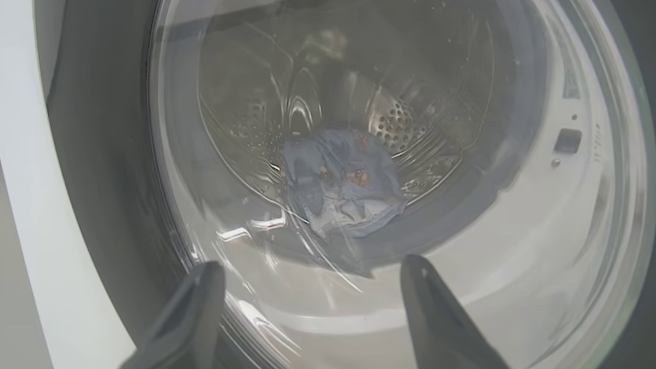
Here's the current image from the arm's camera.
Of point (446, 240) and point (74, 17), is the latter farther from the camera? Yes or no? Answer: no
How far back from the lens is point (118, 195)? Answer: Roughly 36.1 centimetres.
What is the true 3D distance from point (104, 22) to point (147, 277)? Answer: Estimated: 20.6 centimetres.
